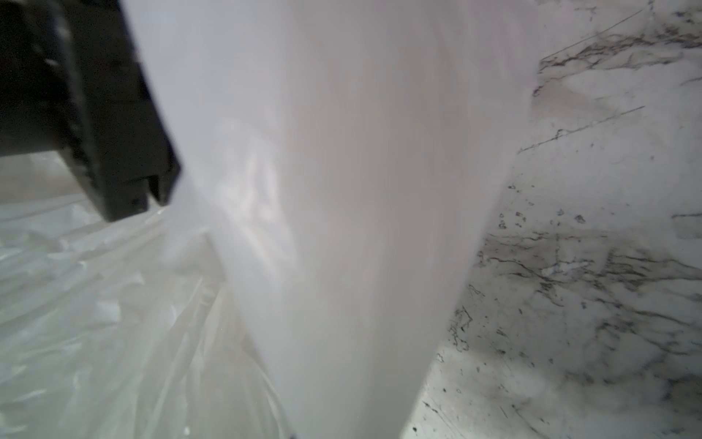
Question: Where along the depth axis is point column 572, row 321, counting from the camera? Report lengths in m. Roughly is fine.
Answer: 0.14

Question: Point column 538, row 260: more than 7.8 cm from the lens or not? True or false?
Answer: true

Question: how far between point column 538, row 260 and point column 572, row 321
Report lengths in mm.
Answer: 34

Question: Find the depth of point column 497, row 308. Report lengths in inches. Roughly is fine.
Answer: 6

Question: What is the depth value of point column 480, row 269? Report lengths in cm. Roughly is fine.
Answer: 15

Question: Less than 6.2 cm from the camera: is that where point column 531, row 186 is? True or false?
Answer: false

